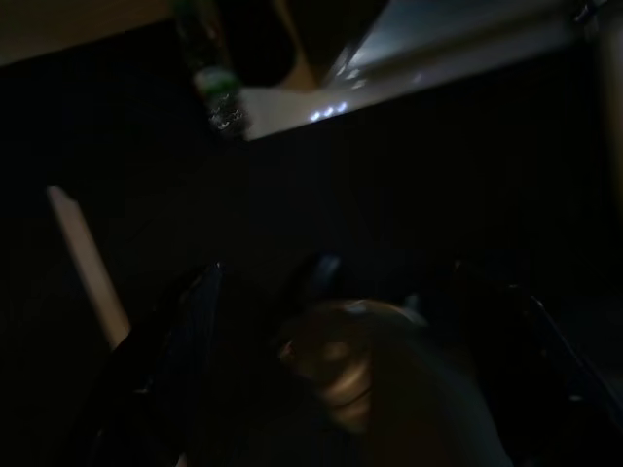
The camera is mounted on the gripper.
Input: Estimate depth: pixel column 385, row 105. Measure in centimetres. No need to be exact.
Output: 61
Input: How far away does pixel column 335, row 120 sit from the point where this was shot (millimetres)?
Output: 599
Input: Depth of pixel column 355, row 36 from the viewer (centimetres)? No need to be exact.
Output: 38
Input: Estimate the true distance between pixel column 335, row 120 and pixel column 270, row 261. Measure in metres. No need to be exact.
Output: 0.23
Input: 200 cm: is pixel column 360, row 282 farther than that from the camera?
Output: no
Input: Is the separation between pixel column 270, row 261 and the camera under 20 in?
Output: no
